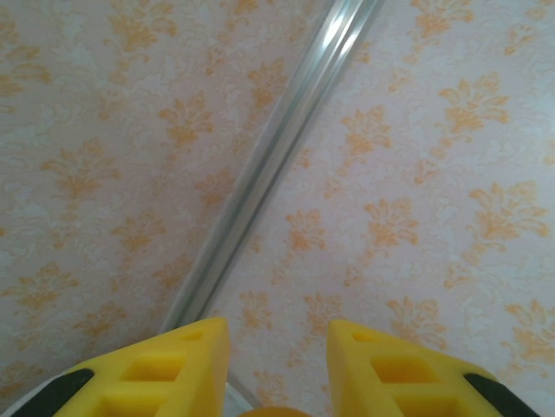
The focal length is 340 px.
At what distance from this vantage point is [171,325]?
18.16 inches

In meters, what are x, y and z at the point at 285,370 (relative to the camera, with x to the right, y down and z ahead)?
(0.014, 0.185, 0.390)

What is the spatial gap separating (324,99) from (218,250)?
0.698 feet

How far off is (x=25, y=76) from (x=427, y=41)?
1.054 feet

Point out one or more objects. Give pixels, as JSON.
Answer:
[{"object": "orange bottle", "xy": [277, 413]}]

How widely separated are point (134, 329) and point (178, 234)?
14.8 centimetres

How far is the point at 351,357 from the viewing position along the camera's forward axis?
0.07m

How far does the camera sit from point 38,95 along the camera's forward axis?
21.7 cm

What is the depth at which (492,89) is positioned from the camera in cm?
28.2

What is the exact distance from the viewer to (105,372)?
0.208 feet

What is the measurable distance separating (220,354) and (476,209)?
0.905 feet

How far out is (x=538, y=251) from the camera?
0.850 feet

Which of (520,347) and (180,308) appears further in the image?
(180,308)

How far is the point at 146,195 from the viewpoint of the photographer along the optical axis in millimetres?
319

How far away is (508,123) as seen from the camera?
0.898 ft

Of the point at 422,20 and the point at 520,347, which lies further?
the point at 422,20

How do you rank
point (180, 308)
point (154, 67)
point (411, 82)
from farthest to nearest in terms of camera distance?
point (180, 308) → point (411, 82) → point (154, 67)

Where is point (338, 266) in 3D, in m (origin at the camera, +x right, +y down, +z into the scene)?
(0.068, 0.059, 0.357)
